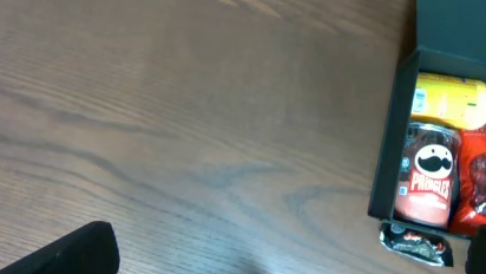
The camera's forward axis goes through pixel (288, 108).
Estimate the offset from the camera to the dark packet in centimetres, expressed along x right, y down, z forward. (14.8, 15.6, 42.6)
